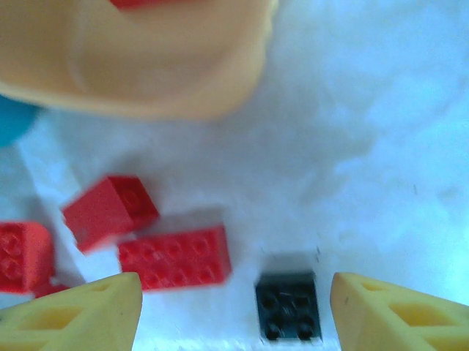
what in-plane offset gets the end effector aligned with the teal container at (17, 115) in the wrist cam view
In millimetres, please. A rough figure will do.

left 145 / up 28

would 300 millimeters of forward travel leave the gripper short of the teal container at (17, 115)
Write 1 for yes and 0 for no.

0

